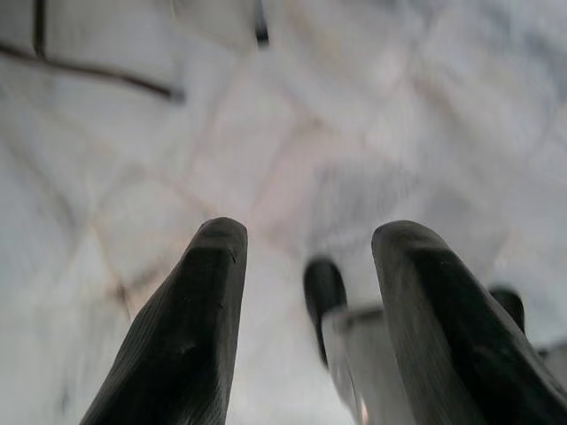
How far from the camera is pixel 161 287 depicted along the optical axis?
6.8cm

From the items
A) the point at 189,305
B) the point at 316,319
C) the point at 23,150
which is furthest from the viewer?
the point at 23,150

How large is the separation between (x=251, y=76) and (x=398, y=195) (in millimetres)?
357

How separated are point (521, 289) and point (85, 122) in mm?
917

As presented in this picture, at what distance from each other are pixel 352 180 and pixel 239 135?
0.745 feet

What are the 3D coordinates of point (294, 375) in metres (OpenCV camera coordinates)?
(0.010, 0.284, 0.623)

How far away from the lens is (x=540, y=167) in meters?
0.65

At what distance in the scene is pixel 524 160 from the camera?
2.138 feet

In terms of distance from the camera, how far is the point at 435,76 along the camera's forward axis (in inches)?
26.53

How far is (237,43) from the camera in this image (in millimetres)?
697

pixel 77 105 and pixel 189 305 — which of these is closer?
pixel 189 305

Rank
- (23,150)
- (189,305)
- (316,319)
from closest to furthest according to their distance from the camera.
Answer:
(189,305) < (316,319) < (23,150)

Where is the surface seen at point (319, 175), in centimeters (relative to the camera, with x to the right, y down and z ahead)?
(5.6, -6.9, 66.0)

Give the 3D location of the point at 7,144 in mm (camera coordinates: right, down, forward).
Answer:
(-620, -152, 779)

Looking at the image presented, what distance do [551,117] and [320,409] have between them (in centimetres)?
67.4

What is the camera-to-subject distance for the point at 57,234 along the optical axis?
2.237 feet

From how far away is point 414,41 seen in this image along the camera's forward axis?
68.3cm

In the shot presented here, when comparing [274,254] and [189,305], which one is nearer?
[189,305]

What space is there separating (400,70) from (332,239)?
347 mm

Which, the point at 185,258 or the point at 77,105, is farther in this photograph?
the point at 77,105

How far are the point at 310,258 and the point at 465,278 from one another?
58.2 centimetres

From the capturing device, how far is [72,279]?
0.67 meters

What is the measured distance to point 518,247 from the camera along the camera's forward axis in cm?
63.7
